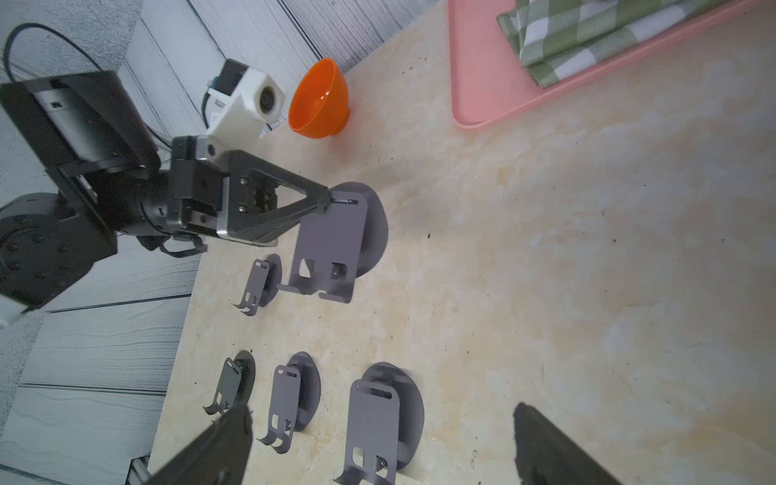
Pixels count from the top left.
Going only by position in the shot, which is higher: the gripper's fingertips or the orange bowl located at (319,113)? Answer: In the shot, the orange bowl located at (319,113) appears higher than the gripper's fingertips.
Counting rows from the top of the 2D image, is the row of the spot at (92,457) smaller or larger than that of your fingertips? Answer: The row number is larger for the spot at (92,457).
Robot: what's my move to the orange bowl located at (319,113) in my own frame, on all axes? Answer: Looks like 9.1 cm left, 8.6 cm up and 35.8 cm forward.
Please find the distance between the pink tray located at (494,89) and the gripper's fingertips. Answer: Around 29.4 cm, I'd say.
